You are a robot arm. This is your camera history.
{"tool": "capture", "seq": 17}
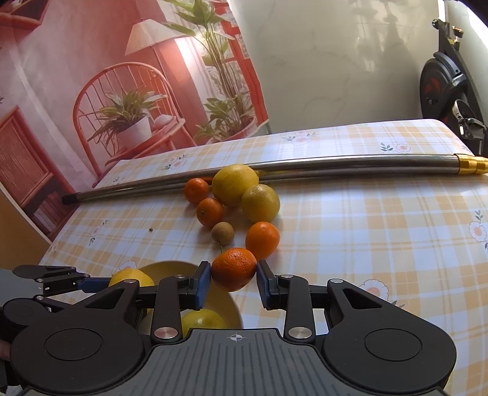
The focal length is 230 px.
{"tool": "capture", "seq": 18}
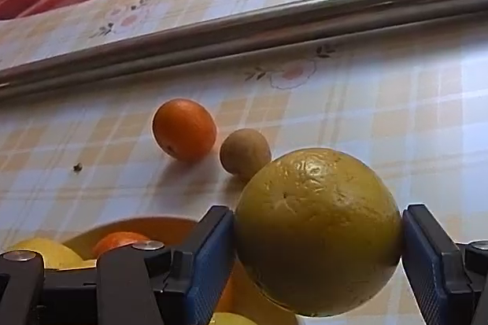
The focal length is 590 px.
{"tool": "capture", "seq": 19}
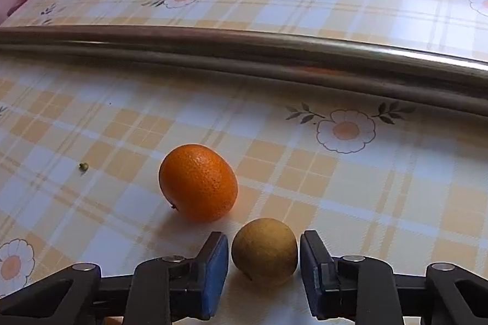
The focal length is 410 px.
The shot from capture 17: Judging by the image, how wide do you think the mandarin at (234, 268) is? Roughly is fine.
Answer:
~3 centimeters
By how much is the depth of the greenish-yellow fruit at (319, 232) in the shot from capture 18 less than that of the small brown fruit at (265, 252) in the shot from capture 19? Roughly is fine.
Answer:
3 centimeters
